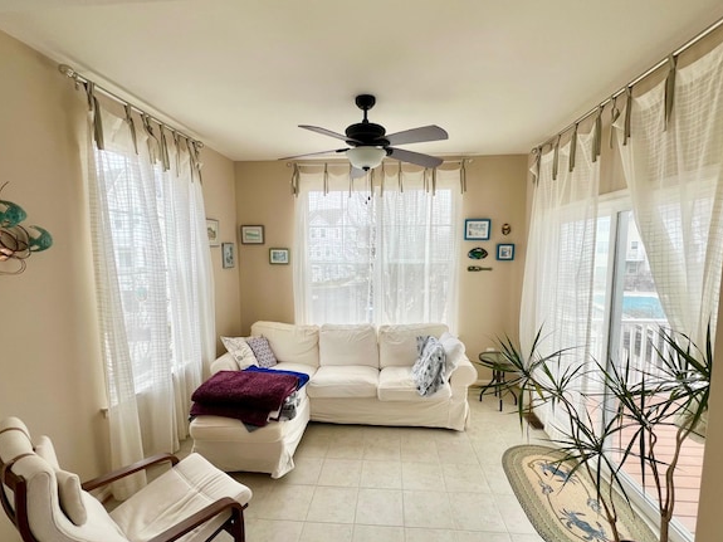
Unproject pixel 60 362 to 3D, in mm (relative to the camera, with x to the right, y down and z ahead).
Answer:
(-1689, 522, 1872)

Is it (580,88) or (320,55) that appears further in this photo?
(580,88)

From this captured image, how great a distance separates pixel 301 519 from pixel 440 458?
1177 millimetres

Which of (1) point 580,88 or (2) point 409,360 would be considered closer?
(1) point 580,88

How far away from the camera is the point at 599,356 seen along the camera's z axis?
2290 mm

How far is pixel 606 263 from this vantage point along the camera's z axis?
2.29 metres

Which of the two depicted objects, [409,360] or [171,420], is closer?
[171,420]

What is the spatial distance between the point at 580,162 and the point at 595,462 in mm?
2270

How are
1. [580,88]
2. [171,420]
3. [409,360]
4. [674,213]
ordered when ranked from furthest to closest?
1. [409,360]
2. [171,420]
3. [580,88]
4. [674,213]

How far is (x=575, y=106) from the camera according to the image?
2.37m

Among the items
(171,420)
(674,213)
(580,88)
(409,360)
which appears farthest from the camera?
(409,360)

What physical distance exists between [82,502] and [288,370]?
2035 mm

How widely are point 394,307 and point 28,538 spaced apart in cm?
309

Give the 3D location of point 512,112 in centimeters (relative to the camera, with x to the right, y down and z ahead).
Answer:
(114, -119, 250)

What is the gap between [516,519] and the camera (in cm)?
195

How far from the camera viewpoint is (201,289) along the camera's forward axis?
3.03 metres

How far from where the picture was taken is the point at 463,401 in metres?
2.95

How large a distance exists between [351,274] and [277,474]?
2.12 metres

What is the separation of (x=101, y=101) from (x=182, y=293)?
142 cm

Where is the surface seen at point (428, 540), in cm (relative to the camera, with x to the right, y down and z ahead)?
(38, 154, 182)

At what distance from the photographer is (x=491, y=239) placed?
3727 mm

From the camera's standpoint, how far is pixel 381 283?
147 inches

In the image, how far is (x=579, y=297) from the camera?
236cm
